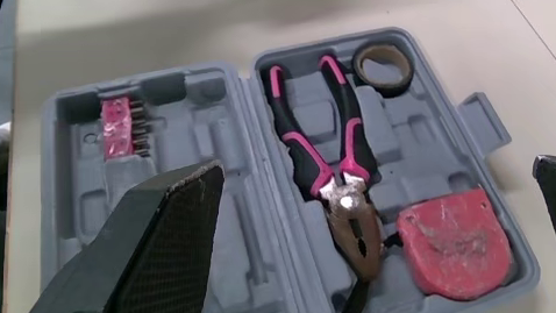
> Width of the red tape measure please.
~5.7 cm
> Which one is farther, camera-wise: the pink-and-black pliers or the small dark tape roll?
the small dark tape roll
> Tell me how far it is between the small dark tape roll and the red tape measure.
~14.2 cm
